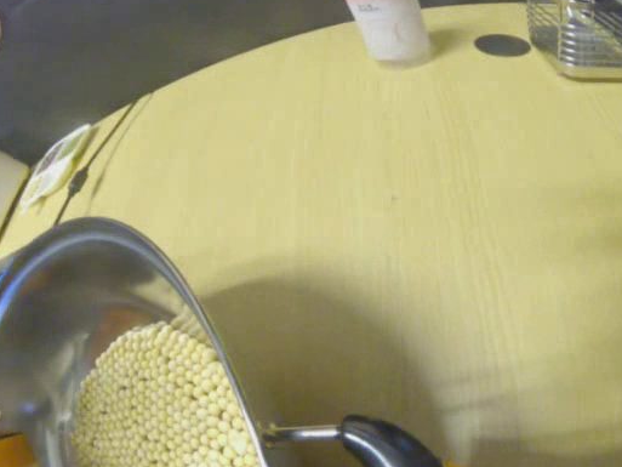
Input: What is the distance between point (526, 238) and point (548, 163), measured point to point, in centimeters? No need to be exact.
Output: 7 cm
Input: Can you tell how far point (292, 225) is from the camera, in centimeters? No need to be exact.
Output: I'd estimate 29 cm.
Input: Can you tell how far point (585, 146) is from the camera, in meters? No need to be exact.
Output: 0.23 m or so.
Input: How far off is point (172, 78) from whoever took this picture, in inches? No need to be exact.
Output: Its depth is about 22 in.
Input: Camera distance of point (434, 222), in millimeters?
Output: 245 mm or so.
